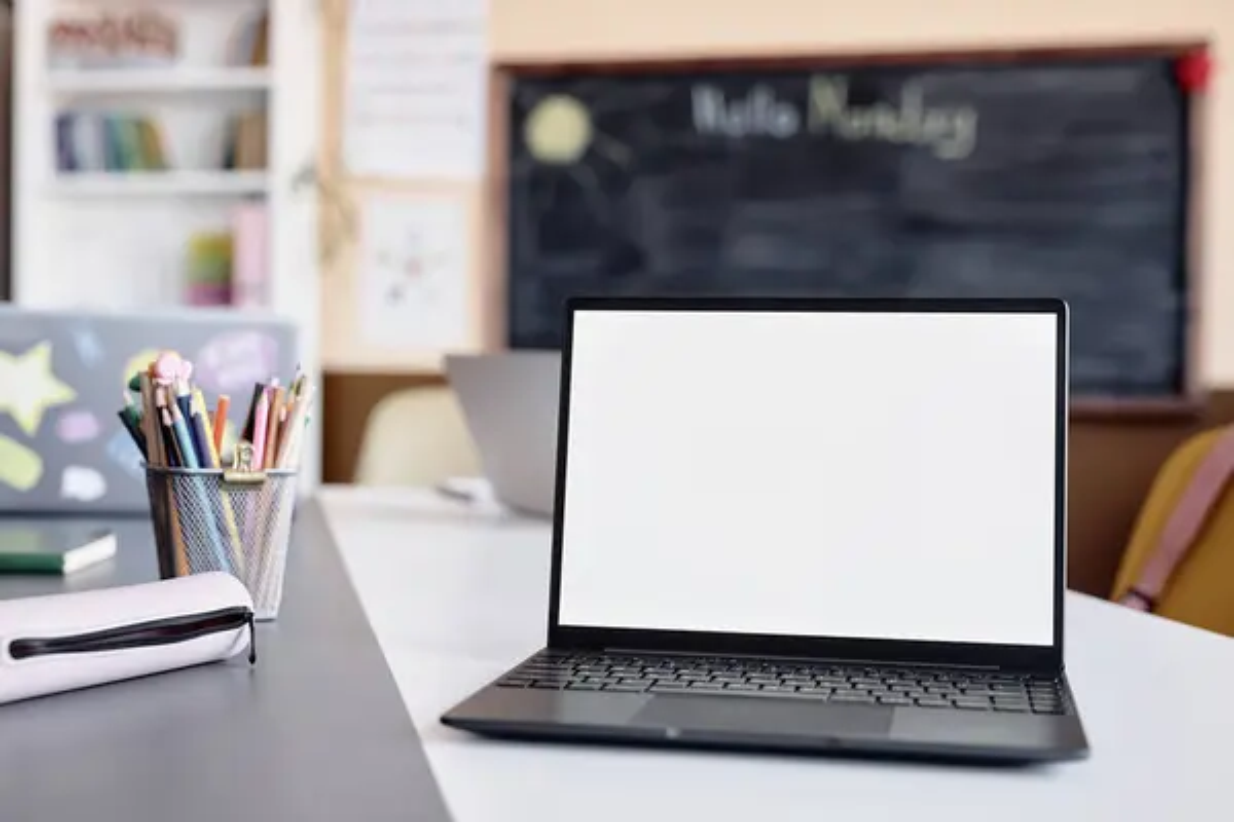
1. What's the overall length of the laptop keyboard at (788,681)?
around 0.31 m
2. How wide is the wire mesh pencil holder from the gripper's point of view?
I'd put it at 0.07 m.
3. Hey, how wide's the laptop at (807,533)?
0.30 m wide.
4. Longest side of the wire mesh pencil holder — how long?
It's about 0.10 m long.
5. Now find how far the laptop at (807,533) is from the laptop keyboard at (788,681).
Roughly 0.11 m in a straight line.
